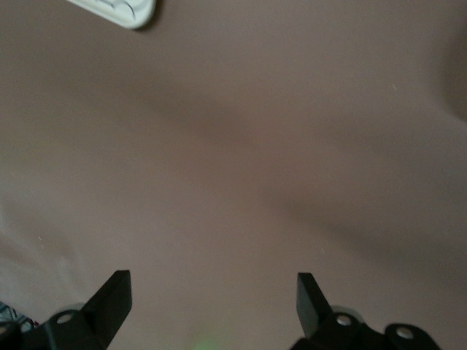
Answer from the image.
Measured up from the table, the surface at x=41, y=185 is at 0 mm.
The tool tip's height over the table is 200 mm.
